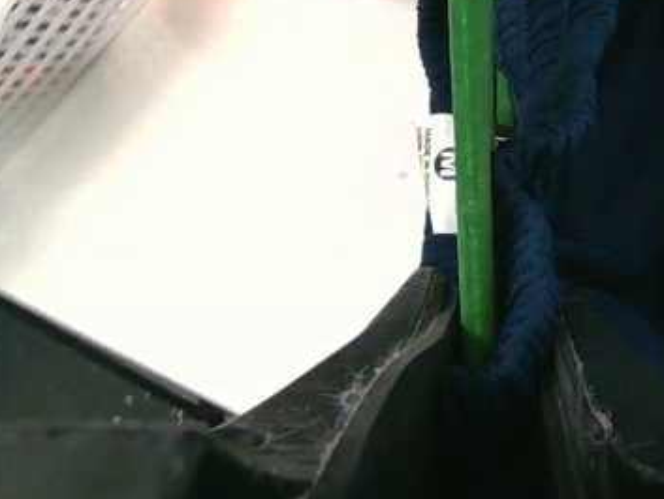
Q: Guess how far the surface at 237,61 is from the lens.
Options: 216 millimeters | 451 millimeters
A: 451 millimeters
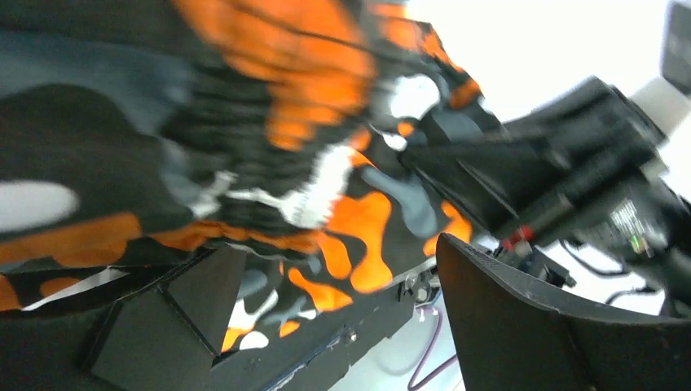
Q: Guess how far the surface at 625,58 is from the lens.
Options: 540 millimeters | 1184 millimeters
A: 540 millimeters
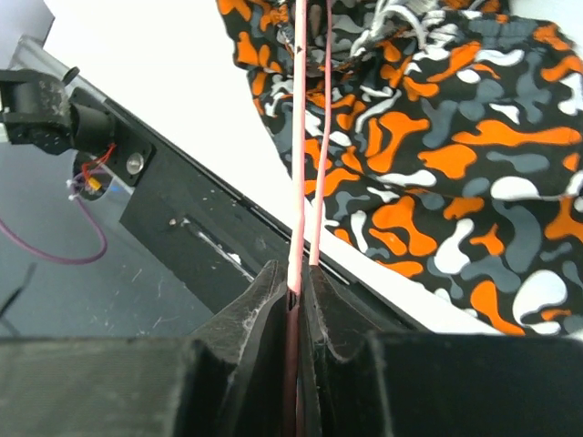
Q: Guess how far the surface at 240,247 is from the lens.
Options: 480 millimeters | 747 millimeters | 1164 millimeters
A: 480 millimeters
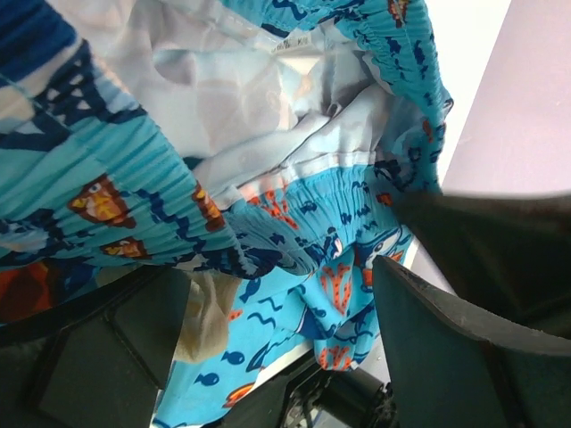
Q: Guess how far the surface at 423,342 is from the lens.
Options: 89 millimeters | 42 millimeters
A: 89 millimeters
